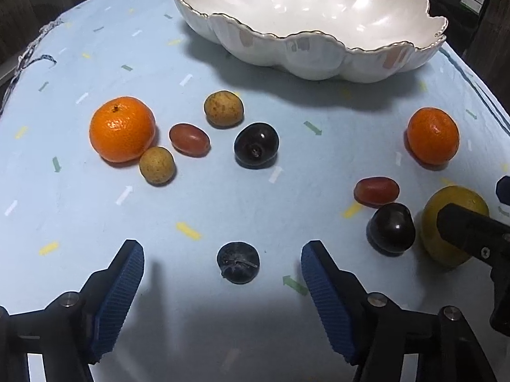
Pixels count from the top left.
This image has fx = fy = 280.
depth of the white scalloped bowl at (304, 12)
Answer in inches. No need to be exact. It's 12 inches away.
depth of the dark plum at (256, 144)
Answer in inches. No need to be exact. It's 7 inches away.
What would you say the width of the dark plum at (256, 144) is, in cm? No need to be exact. Approximately 3 centimeters.
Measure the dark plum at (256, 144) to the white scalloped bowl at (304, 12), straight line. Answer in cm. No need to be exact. I'd say 23 centimeters.
